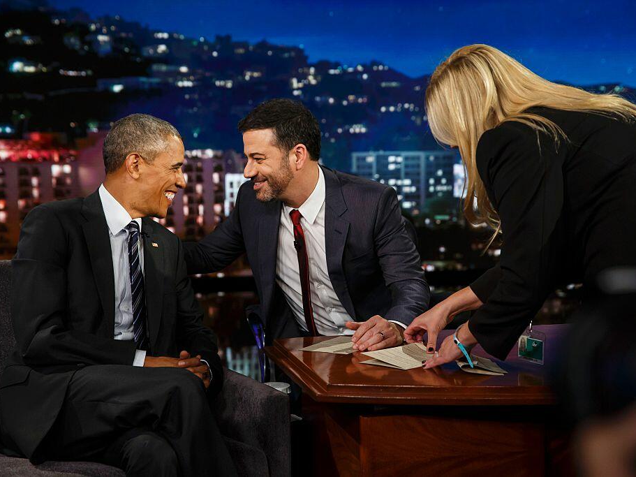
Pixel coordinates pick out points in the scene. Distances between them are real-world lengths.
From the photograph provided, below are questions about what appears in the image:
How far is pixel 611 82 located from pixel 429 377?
4015 mm

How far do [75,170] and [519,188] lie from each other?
3504 millimetres

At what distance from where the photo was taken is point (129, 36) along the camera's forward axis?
4.60 meters

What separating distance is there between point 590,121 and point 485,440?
32.0 inches

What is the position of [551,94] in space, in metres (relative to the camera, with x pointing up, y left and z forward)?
(0.36, -0.59, 1.82)

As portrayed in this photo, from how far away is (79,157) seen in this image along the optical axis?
4.54m

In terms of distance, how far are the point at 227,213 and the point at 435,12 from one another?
1965mm

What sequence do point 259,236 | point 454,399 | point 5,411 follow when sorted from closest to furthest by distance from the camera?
point 454,399 < point 5,411 < point 259,236

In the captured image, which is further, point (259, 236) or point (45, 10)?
point (45, 10)

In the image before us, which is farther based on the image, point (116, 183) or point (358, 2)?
point (358, 2)

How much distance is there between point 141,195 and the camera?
2.41m

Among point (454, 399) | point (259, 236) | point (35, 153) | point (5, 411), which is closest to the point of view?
point (454, 399)

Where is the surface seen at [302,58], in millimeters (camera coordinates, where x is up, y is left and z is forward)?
(1203, 102, 4870)

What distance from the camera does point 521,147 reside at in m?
1.67

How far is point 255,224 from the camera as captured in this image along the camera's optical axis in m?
2.83

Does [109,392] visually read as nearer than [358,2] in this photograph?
Yes

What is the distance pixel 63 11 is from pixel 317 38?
1.61m

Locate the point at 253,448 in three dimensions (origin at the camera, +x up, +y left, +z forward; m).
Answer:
(-0.60, 0.19, 2.10)

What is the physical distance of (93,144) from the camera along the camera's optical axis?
180 inches

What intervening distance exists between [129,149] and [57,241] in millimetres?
404

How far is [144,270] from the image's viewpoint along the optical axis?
240cm

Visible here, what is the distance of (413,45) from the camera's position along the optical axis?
4.91 m

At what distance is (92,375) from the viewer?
6.57 feet
